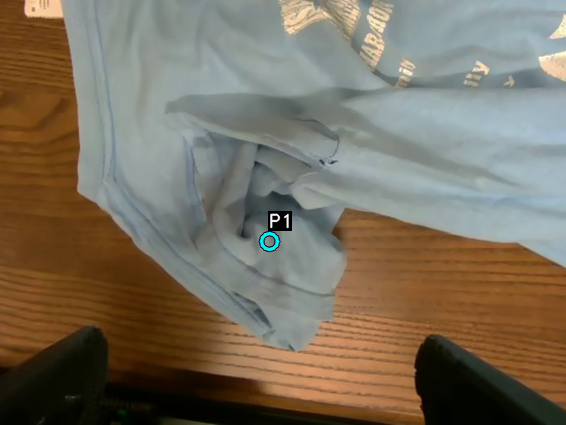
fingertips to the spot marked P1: 0.12 metres
